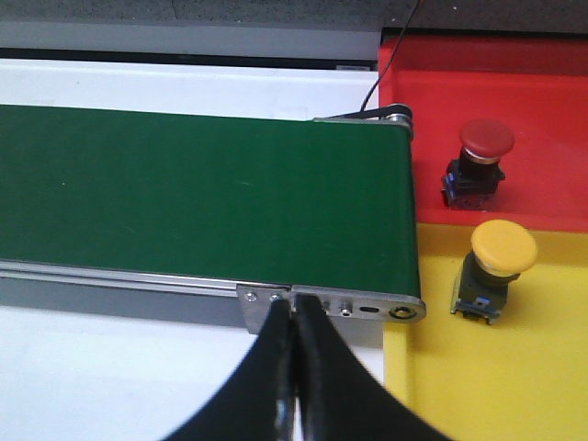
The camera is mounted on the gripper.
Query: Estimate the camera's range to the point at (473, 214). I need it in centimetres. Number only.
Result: 34.9
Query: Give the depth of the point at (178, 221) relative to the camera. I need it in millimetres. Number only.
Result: 308
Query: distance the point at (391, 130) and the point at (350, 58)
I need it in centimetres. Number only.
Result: 20.4
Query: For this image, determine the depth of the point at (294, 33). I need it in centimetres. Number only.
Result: 50.4
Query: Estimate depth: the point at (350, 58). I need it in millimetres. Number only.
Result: 524
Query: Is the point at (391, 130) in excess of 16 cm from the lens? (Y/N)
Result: Y
